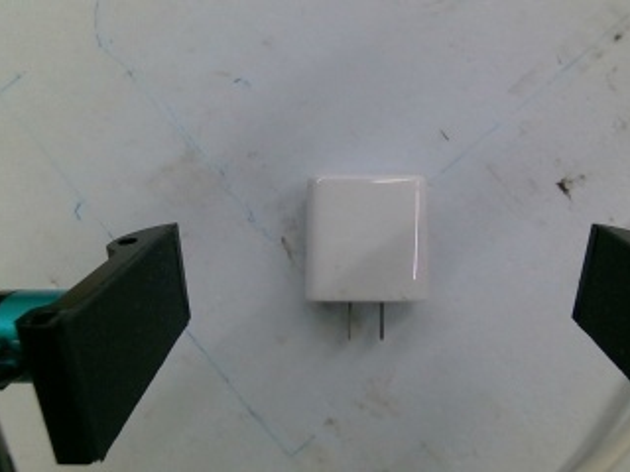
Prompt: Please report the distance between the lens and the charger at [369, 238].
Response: 6.4 inches.

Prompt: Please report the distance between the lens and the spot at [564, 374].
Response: 6.9 inches.

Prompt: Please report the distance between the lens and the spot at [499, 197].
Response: 7.3 inches.

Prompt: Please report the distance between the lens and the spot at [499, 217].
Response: 7.2 inches.

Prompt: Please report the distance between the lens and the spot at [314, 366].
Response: 7.2 inches.

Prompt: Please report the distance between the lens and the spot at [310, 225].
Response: 6.6 inches.

